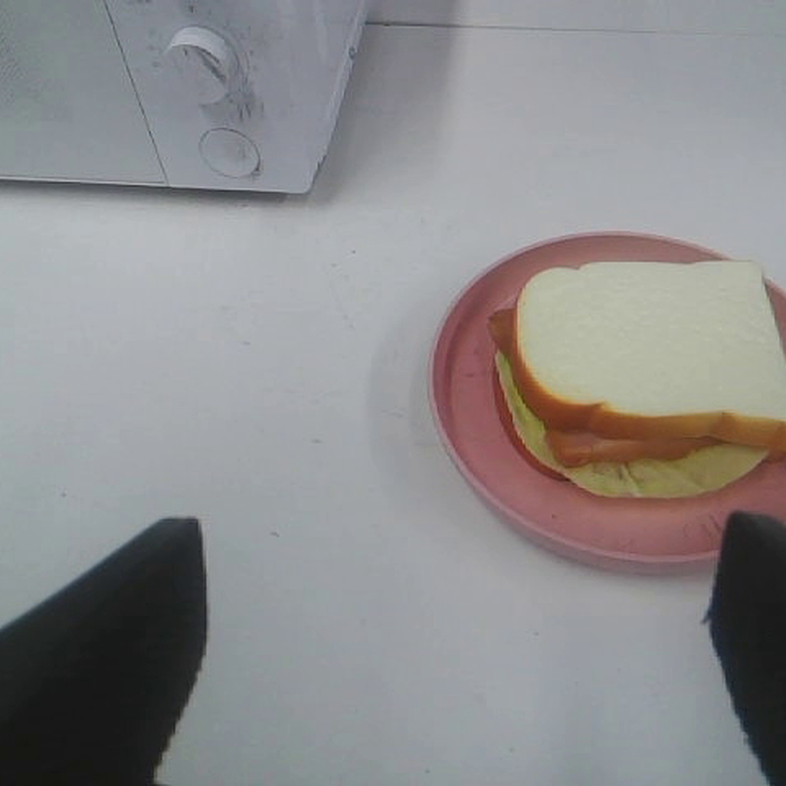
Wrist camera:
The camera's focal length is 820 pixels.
> How far is it, along the gripper's heading, from the fingertips to the round button seen at column 225, row 148?
Roughly 41.6 centimeters
> What forward distance along the tool axis separates the fingertips from the sandwich seen at column 647, row 377?
Roughly 25.4 centimeters
> wrist cam: the microwave seen at column 177, row 94 above or below the jaws' center line, how far
Up 4.7 centimeters
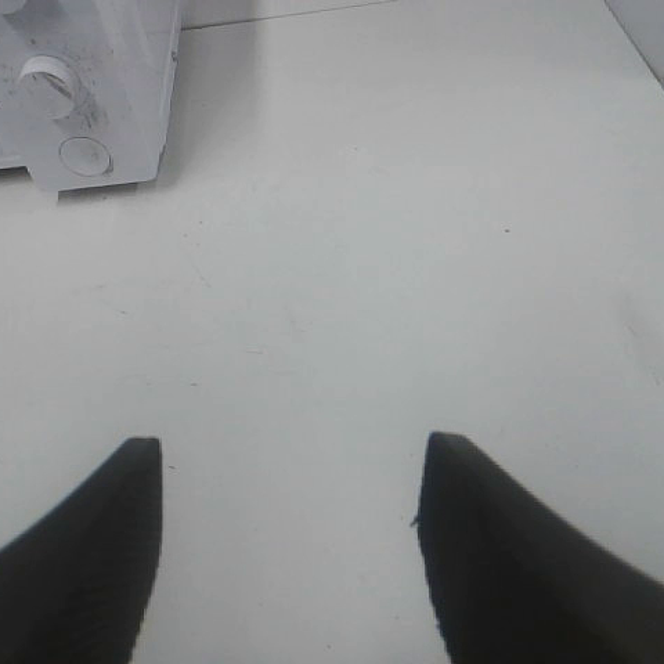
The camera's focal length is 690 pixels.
> How far is it, along the gripper's heading, from the fingertips to the round button seen at column 86, row 158?
Roughly 41.6 centimeters
> What forward distance along the tool axis separates the fingertips from the microwave seen at column 51, row 89?
Roughly 36.8 centimeters
> wrist cam: the microwave seen at column 51, row 89 above or below the jaws' center line, how far
Up 4.3 centimeters
